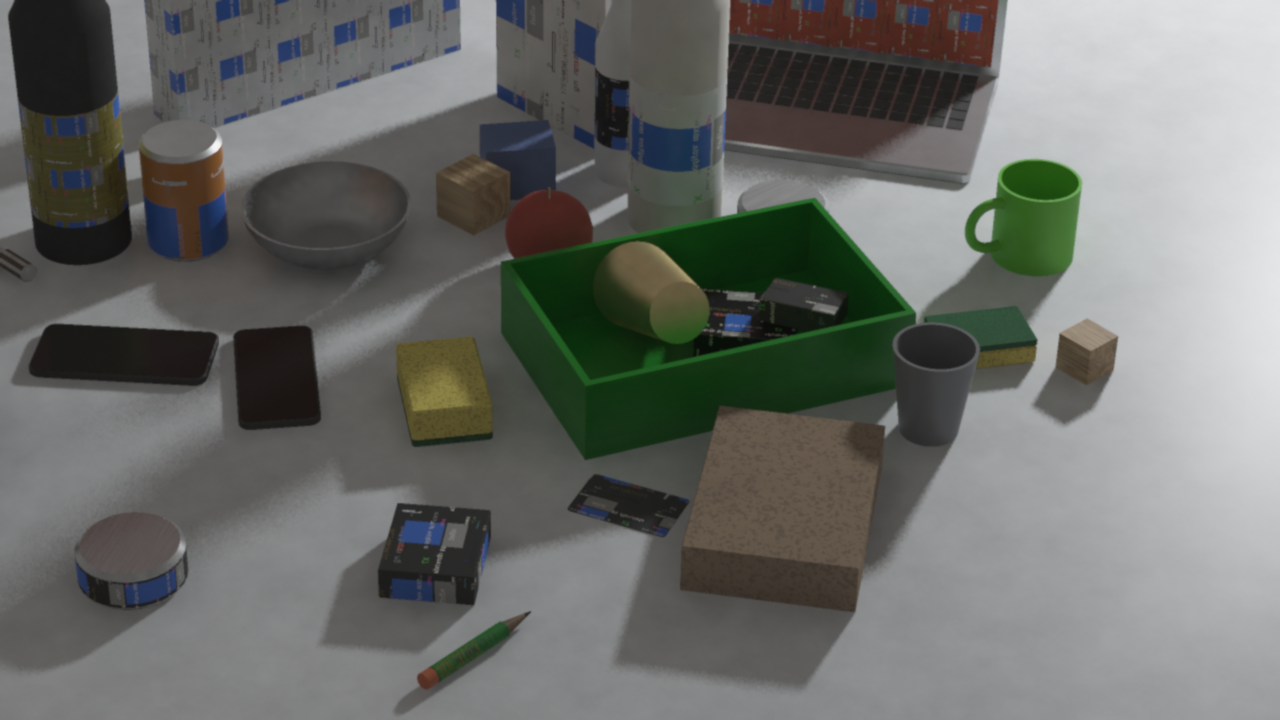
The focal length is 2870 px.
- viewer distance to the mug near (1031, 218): 2.6 meters
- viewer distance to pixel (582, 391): 2.3 meters
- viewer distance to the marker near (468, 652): 2.1 meters
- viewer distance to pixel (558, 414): 2.4 meters
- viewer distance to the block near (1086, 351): 2.4 meters
